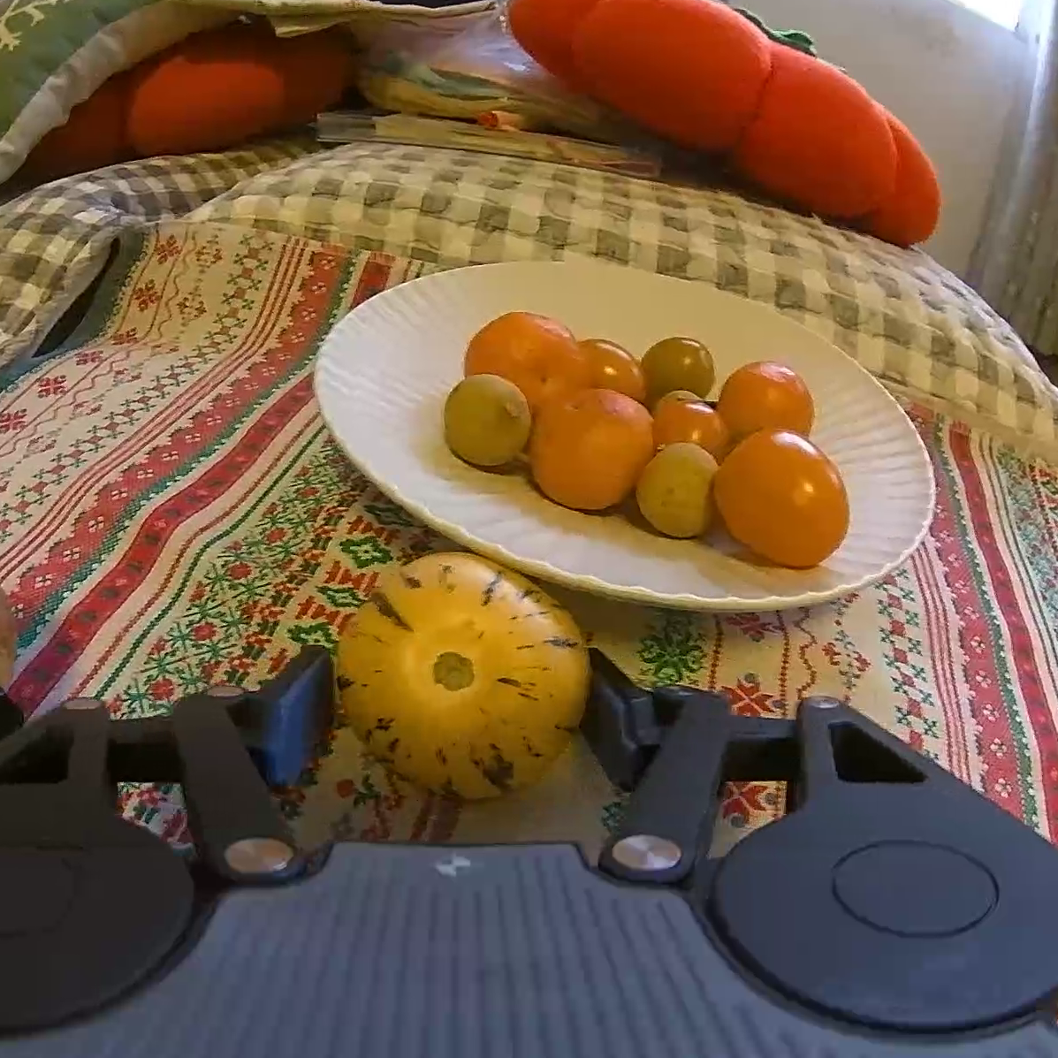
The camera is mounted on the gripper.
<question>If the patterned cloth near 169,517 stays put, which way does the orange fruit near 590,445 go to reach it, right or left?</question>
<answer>Left.</answer>
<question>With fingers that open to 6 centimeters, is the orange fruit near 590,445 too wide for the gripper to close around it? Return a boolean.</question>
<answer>False</answer>
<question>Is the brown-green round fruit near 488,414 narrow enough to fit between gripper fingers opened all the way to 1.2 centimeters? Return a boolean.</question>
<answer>False</answer>
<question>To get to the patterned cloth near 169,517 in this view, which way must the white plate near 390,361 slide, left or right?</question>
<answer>Left.</answer>
